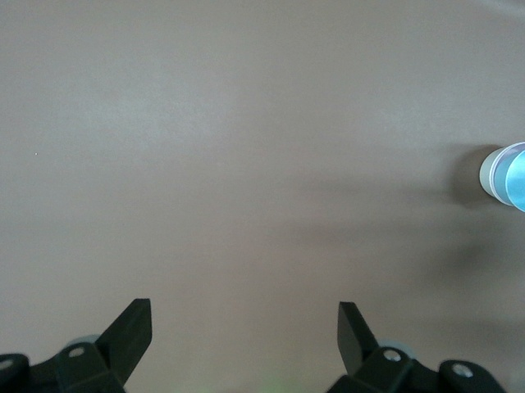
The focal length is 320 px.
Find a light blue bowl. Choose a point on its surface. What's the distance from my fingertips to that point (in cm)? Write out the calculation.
Where the fingertips would meet: pixel (245, 320), depth ≈ 16.4 cm
Light blue bowl: pixel (509, 175), depth ≈ 54.6 cm
Forward = object depth - fingertip depth = 54.6 - 16.4 = 38.2 cm
Right of the fingertips ≈ 43.5 cm
Down from the fingertips ≈ -10.5 cm
Straight-line distance = √(forward² + right² + down²) = √(38.2² + 43.5² + (-10.5)²) = 58.8 cm
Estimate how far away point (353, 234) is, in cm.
63.3
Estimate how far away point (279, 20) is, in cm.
57.0
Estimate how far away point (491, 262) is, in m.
0.649
